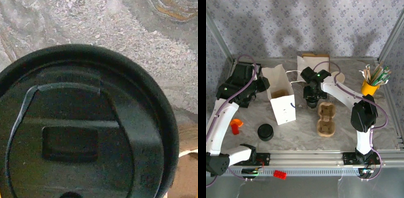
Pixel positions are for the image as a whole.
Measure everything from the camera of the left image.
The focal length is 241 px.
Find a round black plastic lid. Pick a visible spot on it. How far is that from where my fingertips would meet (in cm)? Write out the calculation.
Where the fingertips would meet: at (98, 191), depth ~ 9.3 cm
Round black plastic lid: at (73, 143), depth ~ 8.7 cm
Ahead = object depth - fingertip depth = 8.7 - 9.3 = -0.6 cm
Right of the fingertips ~ -0.9 cm
Down from the fingertips ~ -2.0 cm
Distance = sqrt(ahead**2 + right**2 + down**2) = sqrt((-0.6)**2 + (-0.9)**2 + (-2.0)**2) = 2.3 cm
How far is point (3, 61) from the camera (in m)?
0.206
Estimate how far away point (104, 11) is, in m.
0.194
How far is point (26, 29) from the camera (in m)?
0.200
